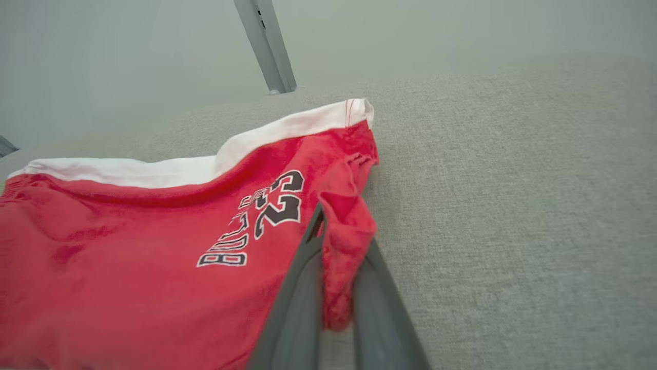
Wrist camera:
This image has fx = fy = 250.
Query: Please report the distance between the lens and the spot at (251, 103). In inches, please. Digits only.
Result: 12.8
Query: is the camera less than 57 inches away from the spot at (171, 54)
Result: Yes
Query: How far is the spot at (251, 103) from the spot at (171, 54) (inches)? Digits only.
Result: 16.8
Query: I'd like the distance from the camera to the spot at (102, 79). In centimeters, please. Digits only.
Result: 64.0
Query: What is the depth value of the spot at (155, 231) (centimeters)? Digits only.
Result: 16.8
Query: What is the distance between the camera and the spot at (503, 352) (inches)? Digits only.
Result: 4.2
